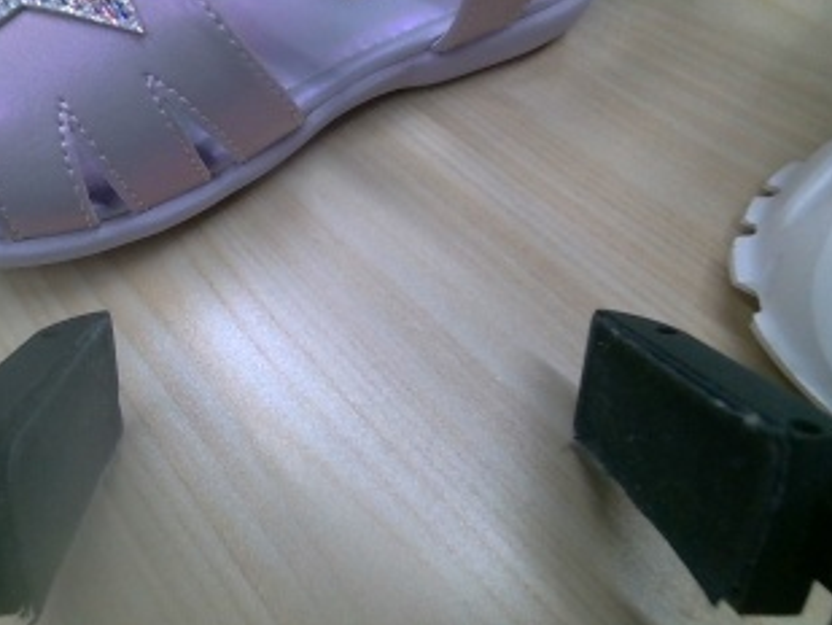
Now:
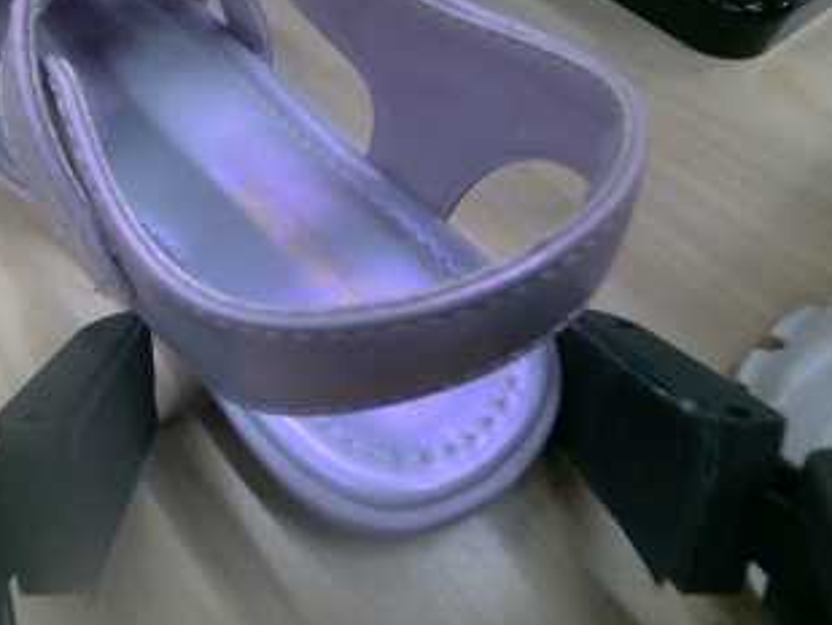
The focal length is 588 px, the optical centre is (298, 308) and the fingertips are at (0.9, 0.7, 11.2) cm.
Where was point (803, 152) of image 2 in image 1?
[773, 42]
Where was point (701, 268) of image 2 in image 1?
[698, 141]
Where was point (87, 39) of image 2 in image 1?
out of view
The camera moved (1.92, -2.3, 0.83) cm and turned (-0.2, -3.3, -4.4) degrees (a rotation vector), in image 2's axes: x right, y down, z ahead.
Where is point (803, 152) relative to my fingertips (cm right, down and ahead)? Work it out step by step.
Match in image 1: (773, 42)
Lens distortion: small
Without the rotation = (773, 42) rotated by (0.2, 3.3, 4.4) degrees = (853, 66)
Shift in y = 66 − 152 = -86 px
Pixels from centre = 66 − 308 = -242 px
Depth = (focal length × move down − pixels from centre × move ahead) / shift = (588 × (-2.3) − (-242) × 0.83) / (-86) = (-1352.4 − (-200.86)) / (-86) = -1151.54 / (-86) = 13.4 cm
Right of the camera ≈ 11.7 cm
Down from the camera ≈ -3.6 cm
From the fingertips = (right, down, depth) − fingertips = (11.7, -3.6, 13.4) − (0.9, 0.7, 11.2) = (10.8, -4.3, 2.2) cm
Between the fingers? no
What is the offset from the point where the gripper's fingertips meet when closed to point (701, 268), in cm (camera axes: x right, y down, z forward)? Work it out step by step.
Match in image 1: (698, 141)
Lens distortion: small
Without the rotation = (698, 141) rotated by (0.2, 3.3, 4.4) degrees = (762, 165)
Shift in y = 165 − 268 = -103 px
Pixels from centre = 165 − 308 = -143 px
Depth = (focal length × move down − pixels from centre × move ahead) / shift = (588 × (-2.3) − (-143) × 0.83) / (-103) = (-1352.4 − (-118.69)) / (-103) = -1233.71 / (-103) = 12.0 cm
Right of the camera = (x − centre x) × depth / focal length = (701 − 298) × 12.0 / 588 = 8.2 cm
Down from the camera = (y − centre y) × depth / focal length = (268 − 308) × 12.0 / 588 = -0.8 cm
From the fingertips = (right, down, depth) − fingertips = (8.2, -0.8, 12.0) − (0.9, 0.7, 11.2) = (7.3, -1.5, 0.8) cm
Between the fingers? no
